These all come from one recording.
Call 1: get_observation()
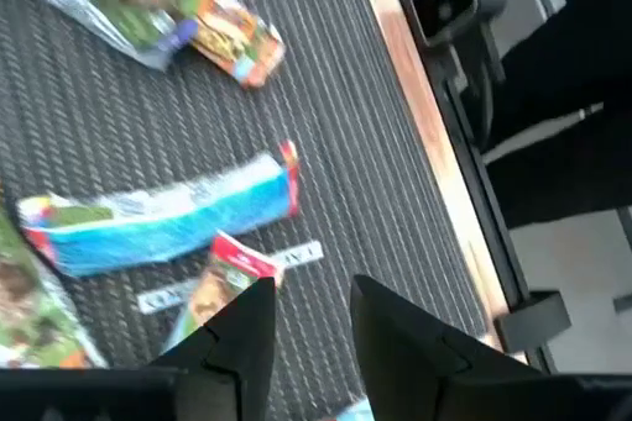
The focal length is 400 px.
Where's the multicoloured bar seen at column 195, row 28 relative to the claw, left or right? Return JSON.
{"estimate": "left"}
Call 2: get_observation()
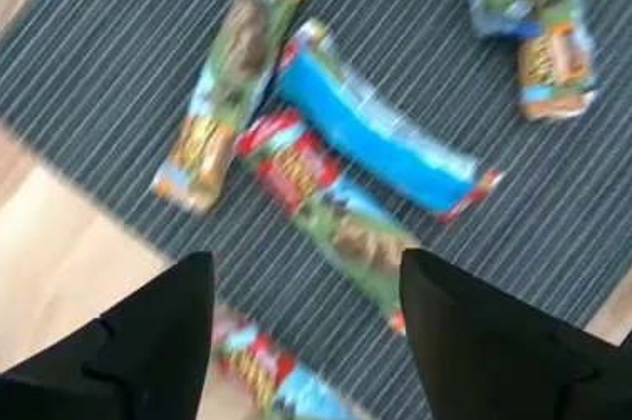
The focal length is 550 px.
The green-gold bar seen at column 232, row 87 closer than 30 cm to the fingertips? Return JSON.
{"estimate": true}
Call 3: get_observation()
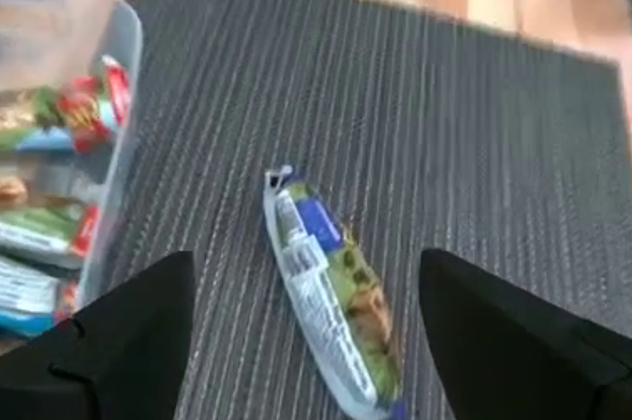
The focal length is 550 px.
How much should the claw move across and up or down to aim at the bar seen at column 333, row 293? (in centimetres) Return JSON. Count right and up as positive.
{"right_cm": 2.4, "up_cm": -8.7}
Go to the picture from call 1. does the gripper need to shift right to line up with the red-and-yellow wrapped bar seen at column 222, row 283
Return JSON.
{"estimate": false}
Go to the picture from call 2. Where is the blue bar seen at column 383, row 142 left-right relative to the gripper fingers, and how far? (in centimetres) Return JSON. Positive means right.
{"right_cm": 5.2}
